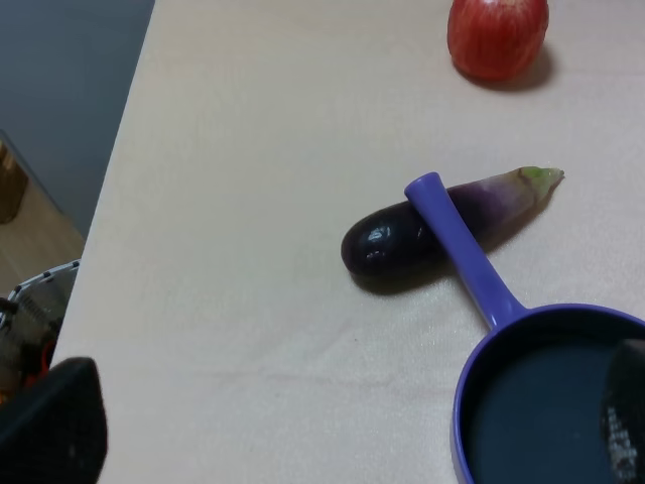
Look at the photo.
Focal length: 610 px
- Out of the surface at (361, 235) and the surface at (401, 31), which is closer in?
- the surface at (361, 235)
- Depth to the surface at (544, 263), please. [cm] No need to be exact. Say it as you would aloud.
- forty-one centimetres
- camera to the surface at (205, 204) distance pls
[cm] No need to be exact. Say it as you would aloud.
- forty-four centimetres
